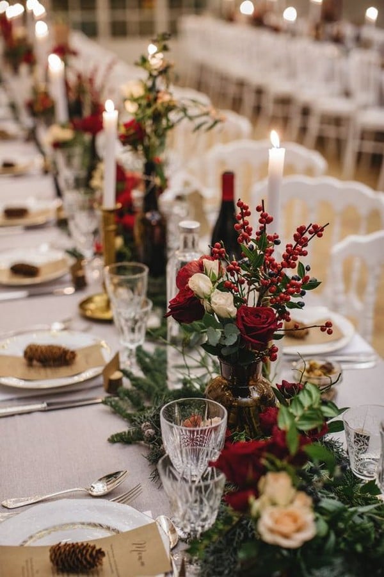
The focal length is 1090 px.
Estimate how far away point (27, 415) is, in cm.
174.1
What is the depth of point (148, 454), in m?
1.601
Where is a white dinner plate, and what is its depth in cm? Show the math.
Position in the image: (312, 319)
Edges: (278, 342), (351, 324)
Span in the image = sqrt((351 - 278)**2 + (342 - 324)**2) = 75 px
Physical span ~ 14.1 cm
Distance = focal length * physical span / span in the image = 1090 * 14.1 / 75 = 204.9 cm
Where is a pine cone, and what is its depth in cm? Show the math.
Position in the image: (75, 557)
Edges: (49, 556), (104, 556)
Span in the image = 104 - 49 = 55 px
Physical span ~ 6.9 cm
Distance = focal length * physical span / span in the image = 1090 * 6.9 / 55 = 136.7 cm
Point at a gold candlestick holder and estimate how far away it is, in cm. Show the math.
Position in the image: (108, 241)
Edges: (95, 319), (116, 205)
Span in the image = sqrt((116 - 95)**2 + (319 - 205)**2) = 116 px
Physical span ~ 22.2 cm
Distance = focal length * physical span / span in the image = 1090 * 22.2 / 116 = 208.6 cm
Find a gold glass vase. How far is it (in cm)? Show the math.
Position in the image: (242, 395)
Edges: (230, 363), (256, 436)
Span in the image = sqrt((256 - 230)**2 + (436 - 363)**2) = 77 px
Physical span ~ 10.9 cm
Distance = focal length * physical span / span in the image = 1090 * 10.9 / 77 = 154.3 cm
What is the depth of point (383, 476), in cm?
140.8
